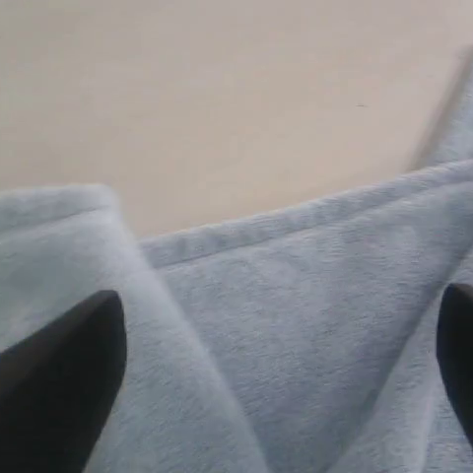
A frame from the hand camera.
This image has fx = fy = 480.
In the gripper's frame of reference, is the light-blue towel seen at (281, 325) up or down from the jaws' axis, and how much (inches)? down: 3.4
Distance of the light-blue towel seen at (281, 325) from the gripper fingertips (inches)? 6.4
